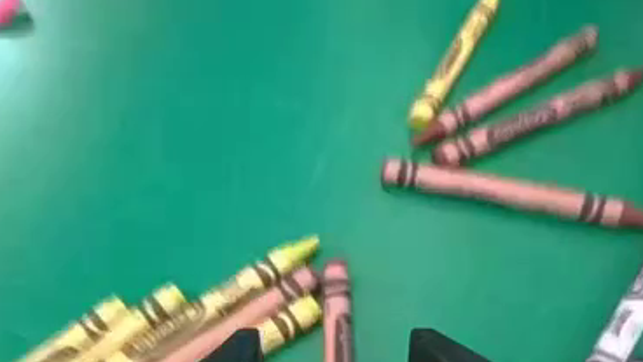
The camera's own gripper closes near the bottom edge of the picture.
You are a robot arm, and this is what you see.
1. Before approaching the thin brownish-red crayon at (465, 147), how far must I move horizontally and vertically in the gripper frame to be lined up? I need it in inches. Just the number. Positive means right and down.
(2.2, -0.9)
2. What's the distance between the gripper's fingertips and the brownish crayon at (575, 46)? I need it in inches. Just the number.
7.6
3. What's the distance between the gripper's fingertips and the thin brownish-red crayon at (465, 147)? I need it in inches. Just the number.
5.1
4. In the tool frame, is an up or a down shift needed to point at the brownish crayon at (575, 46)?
up
